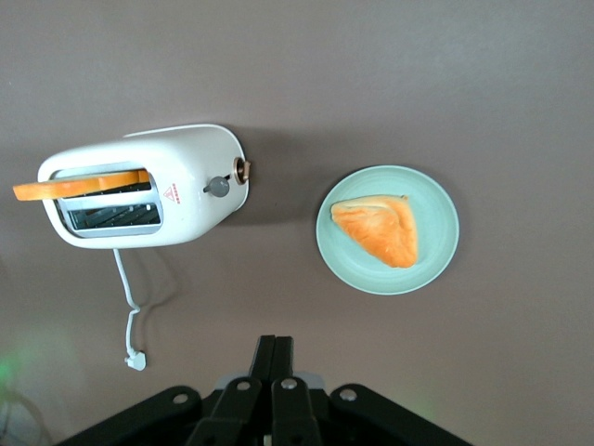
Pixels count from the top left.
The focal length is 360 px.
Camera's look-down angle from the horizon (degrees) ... 67
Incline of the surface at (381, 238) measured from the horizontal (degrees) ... 8
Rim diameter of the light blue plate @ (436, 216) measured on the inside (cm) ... 18.9
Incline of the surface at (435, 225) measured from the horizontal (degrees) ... 6
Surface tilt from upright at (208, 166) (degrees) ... 2
